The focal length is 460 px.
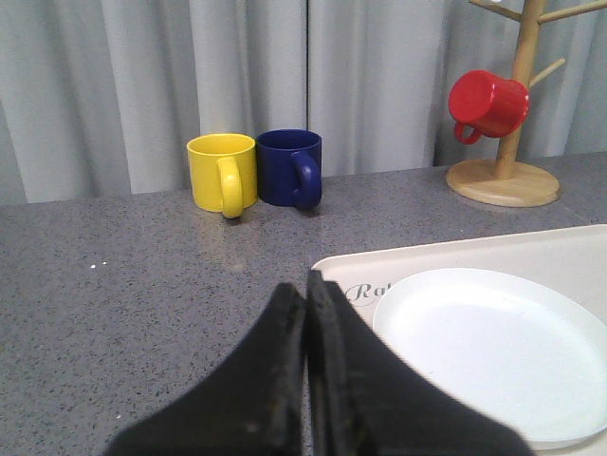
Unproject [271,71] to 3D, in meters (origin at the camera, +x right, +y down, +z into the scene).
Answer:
(-0.044, -0.184, 0.634)

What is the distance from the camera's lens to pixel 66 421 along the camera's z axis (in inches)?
12.87

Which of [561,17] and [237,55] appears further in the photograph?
[237,55]

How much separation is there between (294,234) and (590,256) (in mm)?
320

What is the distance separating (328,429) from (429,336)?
0.330 meters

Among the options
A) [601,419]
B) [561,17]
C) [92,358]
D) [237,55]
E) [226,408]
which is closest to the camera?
[226,408]

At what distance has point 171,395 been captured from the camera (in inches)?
13.57

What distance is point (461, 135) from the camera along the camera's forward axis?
23.80 inches

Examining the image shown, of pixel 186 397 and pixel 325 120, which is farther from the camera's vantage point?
pixel 325 120

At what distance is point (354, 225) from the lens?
572mm

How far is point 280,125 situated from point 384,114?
0.156 metres

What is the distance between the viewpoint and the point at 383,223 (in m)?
0.576

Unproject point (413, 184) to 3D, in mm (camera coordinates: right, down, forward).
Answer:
(159, -32, 679)

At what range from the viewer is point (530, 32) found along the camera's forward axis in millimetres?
568

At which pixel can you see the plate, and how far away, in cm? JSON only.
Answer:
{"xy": [493, 348], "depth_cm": 37.7}

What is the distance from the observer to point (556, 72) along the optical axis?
28.13 inches

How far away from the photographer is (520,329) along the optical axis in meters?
0.397

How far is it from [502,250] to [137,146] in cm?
47.9
